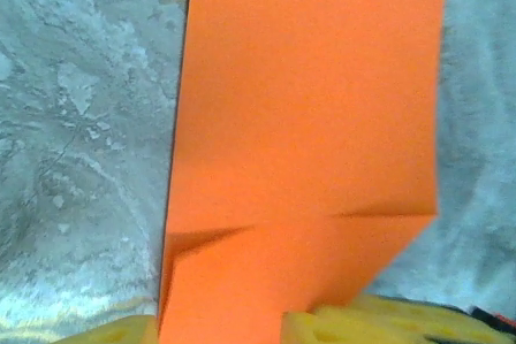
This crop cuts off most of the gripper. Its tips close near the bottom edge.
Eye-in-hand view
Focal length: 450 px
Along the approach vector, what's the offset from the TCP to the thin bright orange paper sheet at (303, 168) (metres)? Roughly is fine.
0.06 m along the approach axis.

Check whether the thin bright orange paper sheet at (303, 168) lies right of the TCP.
Yes

